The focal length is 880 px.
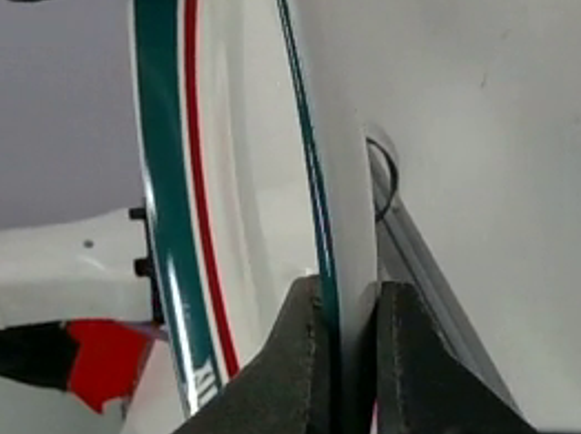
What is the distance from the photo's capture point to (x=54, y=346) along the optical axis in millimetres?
1208

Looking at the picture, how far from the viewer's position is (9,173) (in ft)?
2.893

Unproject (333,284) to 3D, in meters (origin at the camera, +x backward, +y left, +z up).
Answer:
(-0.121, -0.006, -0.009)

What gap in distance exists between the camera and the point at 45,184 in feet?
2.958

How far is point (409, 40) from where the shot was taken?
637mm

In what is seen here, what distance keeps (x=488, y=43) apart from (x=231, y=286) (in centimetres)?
36.1

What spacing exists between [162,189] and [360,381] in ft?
0.563

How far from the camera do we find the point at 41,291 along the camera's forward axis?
0.562 m

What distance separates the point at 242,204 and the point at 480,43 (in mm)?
369

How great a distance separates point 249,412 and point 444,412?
19mm

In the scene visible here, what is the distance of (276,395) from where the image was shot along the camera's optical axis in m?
0.093

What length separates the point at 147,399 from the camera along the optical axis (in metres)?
1.089

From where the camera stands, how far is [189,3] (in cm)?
24.0

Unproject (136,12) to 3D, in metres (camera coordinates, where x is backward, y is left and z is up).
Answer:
(-0.261, 0.046, 0.061)

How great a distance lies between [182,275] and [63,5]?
1.940 feet

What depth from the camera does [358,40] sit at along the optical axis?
28.11 inches

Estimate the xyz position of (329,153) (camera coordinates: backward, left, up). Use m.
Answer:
(-0.123, -0.006, 0.009)
